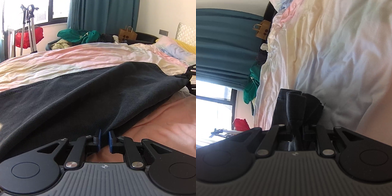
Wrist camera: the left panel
**Question:** Quick one: depth of the spot at (113, 183)?
**Answer:** 4.3 cm

**Question:** depth from camera for the bed located at (76, 60)
**Answer:** 48.8 cm

**Question:** What is the distance between the camera and the spot at (156, 69)?
**Answer:** 39.7 cm

**Question:** What is the distance between the camera and the spot at (81, 114)?
**Answer:** 18.6 cm

**Question:** which is nearer, the spot at (74, 18) or the spot at (128, 21)
**Answer:** the spot at (74, 18)

**Question:** Say the depth of the spot at (101, 22).
**Answer:** 155.5 cm

**Question:** If I drew a straight line from the bed located at (76, 60) to the spot at (113, 183), how long would it be?
**Answer:** 50.4 cm

